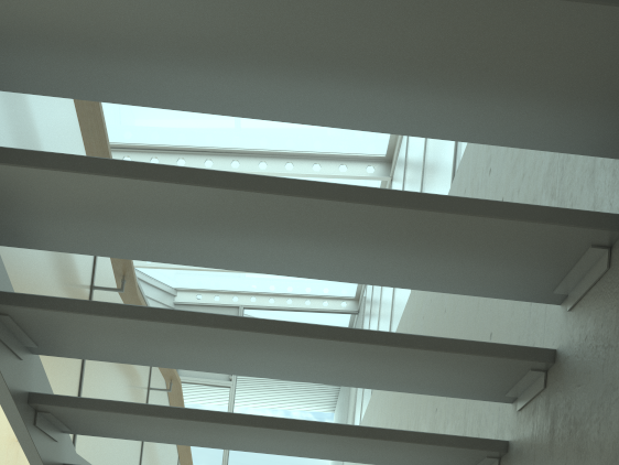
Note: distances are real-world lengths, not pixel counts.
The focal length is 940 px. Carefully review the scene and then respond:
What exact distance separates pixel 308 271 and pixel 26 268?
3.19 ft

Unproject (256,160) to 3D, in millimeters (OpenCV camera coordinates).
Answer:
(-592, -741, 11265)

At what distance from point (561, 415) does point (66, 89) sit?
136cm

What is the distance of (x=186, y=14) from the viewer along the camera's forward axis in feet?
6.18

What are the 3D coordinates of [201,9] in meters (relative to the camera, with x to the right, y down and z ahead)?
(-0.19, -0.37, 1.87)

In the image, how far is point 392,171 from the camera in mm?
11062

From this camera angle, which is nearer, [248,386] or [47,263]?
[47,263]

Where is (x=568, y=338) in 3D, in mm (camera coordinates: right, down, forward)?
(657, 258, 2411)

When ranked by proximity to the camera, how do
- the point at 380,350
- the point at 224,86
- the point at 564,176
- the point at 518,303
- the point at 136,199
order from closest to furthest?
the point at 224,86 → the point at 136,199 → the point at 380,350 → the point at 564,176 → the point at 518,303

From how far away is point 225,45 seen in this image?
1956 millimetres

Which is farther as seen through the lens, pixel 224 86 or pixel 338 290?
pixel 338 290

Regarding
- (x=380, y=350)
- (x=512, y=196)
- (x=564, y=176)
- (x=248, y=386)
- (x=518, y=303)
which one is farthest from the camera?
(x=248, y=386)

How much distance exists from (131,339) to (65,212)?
50 cm

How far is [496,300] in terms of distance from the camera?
3.50 m

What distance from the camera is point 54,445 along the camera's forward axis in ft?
10.6

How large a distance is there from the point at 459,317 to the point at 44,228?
7.68 feet

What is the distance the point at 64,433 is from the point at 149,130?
25.5 ft

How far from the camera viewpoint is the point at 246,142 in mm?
11067

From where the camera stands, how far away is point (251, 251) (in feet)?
8.01

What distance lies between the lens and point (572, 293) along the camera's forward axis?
7.99 feet

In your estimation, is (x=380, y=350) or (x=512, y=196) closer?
(x=380, y=350)

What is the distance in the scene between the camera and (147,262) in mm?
14884

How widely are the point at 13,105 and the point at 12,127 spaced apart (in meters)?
0.06
